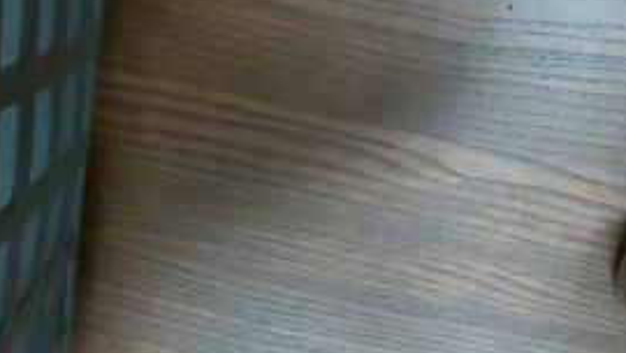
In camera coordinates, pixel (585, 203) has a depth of 31.1 cm.
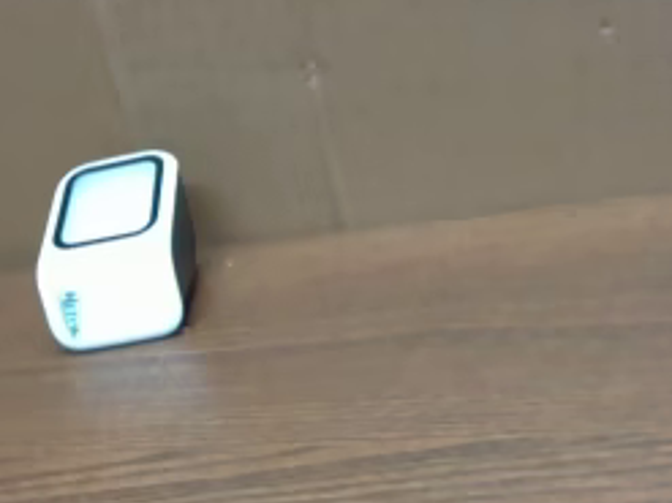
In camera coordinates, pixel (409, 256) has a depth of 59.6 cm.
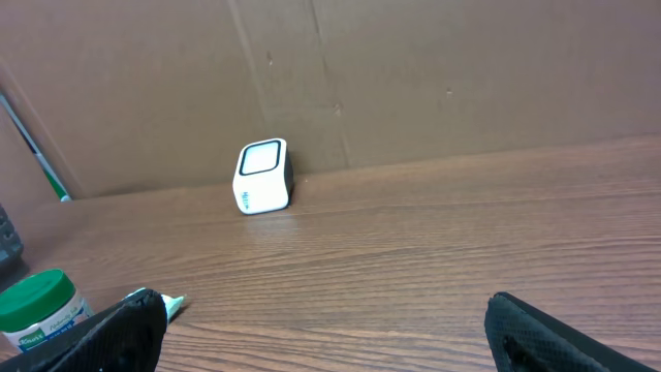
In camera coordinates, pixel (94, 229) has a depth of 67.3 cm.
